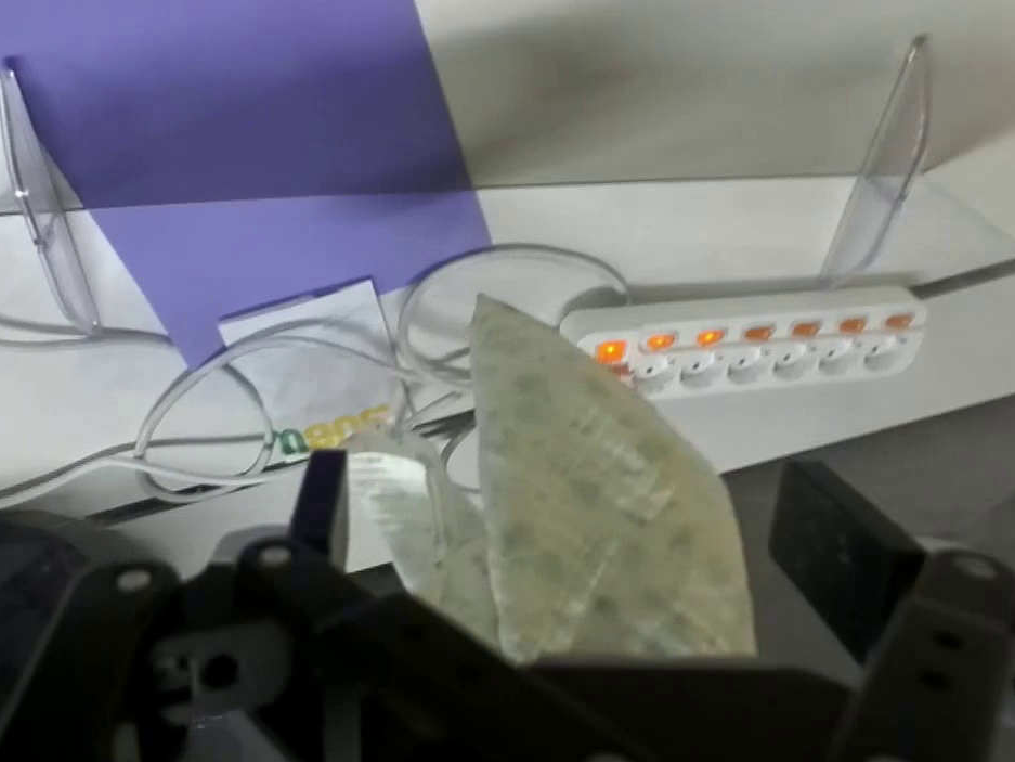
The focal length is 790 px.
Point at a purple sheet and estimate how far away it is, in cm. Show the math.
Location: (236, 110)
Endpoints: (69, 181), (428, 50)
Size in pixels = √((428 − 69)² + (181 − 50)²) = 382 px
True size ≈ 25.7 cm
Depth = focal length × true size / size in pixels = 790 × 25.7 / 382 = 53.1 cm
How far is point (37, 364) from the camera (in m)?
0.62
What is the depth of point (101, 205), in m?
0.55
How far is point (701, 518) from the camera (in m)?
0.32
